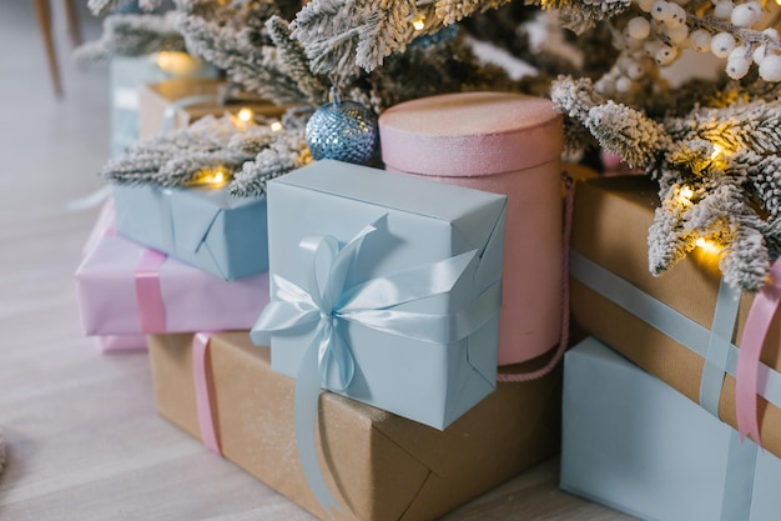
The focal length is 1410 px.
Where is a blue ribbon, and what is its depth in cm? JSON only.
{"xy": [363, 311], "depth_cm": 129.0}
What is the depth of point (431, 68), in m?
1.571
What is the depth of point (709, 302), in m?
1.271
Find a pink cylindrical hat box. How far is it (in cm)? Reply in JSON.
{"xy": [499, 168], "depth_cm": 132.8}
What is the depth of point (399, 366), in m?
1.292
